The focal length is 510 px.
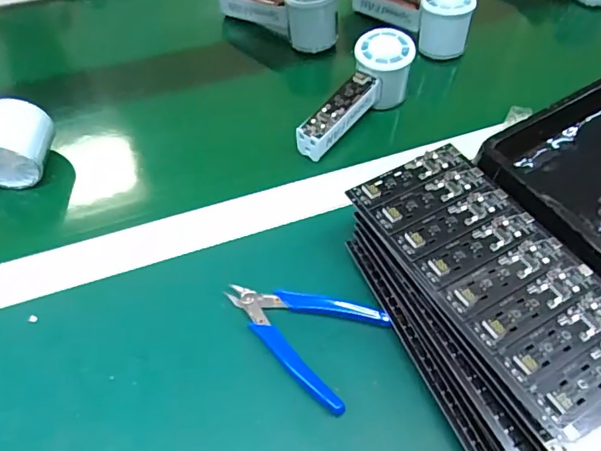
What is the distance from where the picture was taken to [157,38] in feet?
3.996

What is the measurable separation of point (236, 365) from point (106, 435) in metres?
0.092

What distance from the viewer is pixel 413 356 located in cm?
34.7

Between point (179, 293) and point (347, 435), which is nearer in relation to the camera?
point (347, 435)

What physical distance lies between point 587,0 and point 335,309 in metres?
0.566

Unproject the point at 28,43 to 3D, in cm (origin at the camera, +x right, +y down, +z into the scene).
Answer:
(-58.0, -38.8, 108.1)

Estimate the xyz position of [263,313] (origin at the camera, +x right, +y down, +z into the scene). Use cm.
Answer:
(-2.7, 6.5, 37.2)

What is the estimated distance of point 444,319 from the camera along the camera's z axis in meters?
0.320

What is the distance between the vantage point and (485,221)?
0.354 metres

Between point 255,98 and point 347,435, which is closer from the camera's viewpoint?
point 347,435

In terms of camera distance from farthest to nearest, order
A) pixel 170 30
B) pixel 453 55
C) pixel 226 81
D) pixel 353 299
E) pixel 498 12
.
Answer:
pixel 170 30
pixel 498 12
pixel 226 81
pixel 453 55
pixel 353 299

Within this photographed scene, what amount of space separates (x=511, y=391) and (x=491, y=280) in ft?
0.231

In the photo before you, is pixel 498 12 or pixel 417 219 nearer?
pixel 417 219

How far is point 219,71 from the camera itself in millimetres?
654

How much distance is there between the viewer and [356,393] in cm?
33.9

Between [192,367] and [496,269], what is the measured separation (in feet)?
0.702

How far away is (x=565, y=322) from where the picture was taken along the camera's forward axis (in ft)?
1.005

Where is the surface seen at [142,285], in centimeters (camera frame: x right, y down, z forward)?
(-12.1, 4.6, 39.1)

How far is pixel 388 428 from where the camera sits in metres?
0.324

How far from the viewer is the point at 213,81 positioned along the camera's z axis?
2.167 ft

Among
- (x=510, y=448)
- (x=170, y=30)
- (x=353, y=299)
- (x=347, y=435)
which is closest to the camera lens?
(x=510, y=448)

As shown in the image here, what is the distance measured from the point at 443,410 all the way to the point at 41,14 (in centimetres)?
113.2

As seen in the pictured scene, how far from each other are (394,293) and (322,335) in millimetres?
59
